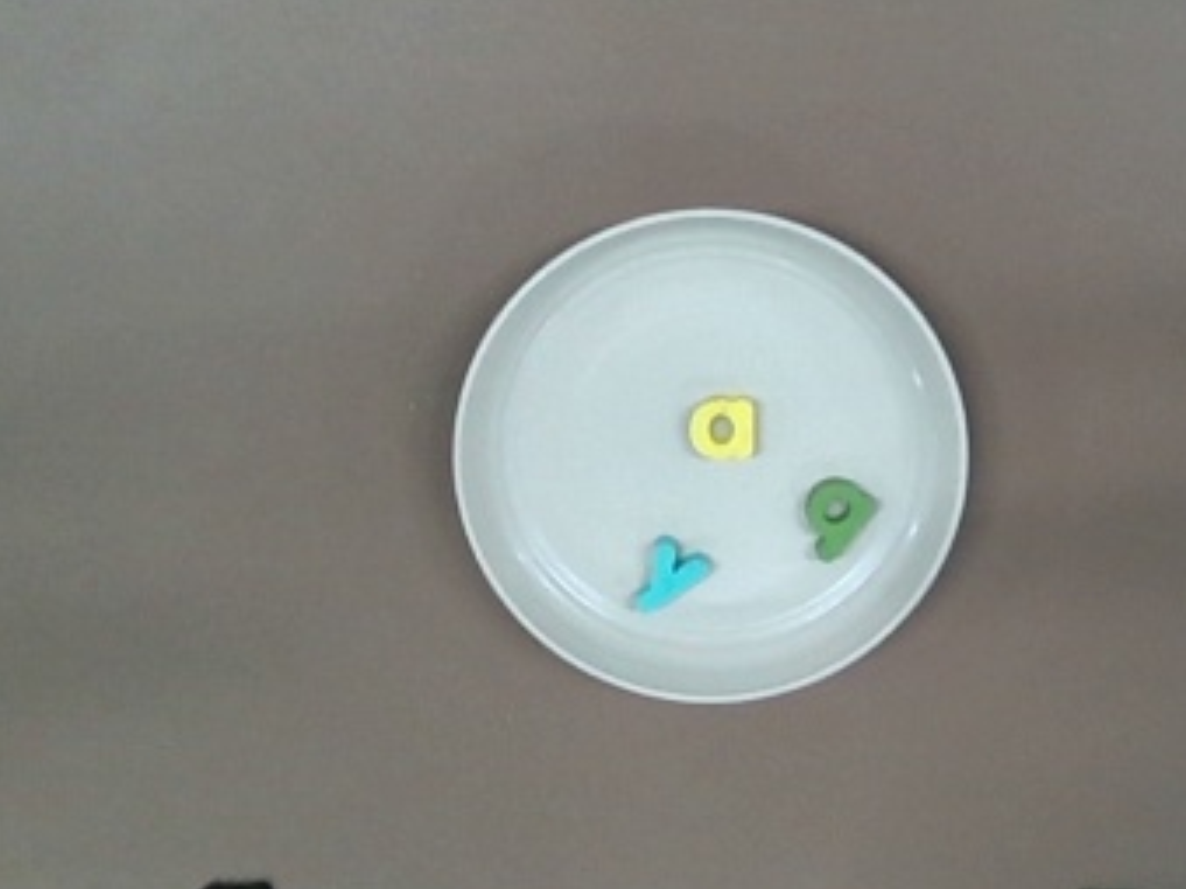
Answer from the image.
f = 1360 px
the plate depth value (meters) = 0.54
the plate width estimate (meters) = 0.20
